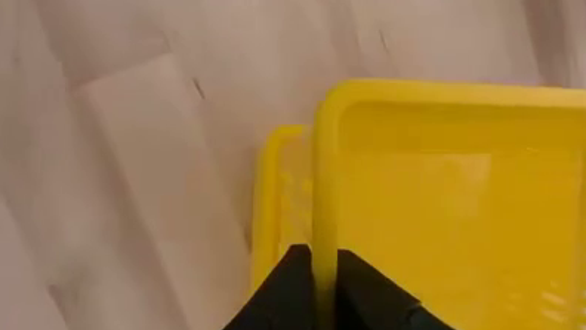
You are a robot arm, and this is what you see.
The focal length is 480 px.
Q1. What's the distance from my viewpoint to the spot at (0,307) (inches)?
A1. 8.0in

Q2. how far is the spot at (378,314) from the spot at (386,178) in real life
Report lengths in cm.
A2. 10.9cm

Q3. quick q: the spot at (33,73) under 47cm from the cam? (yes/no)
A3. yes

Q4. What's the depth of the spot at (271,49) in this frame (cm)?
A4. 23.7cm

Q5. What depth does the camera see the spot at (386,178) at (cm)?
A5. 17.7cm

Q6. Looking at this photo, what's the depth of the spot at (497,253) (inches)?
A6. 7.6in

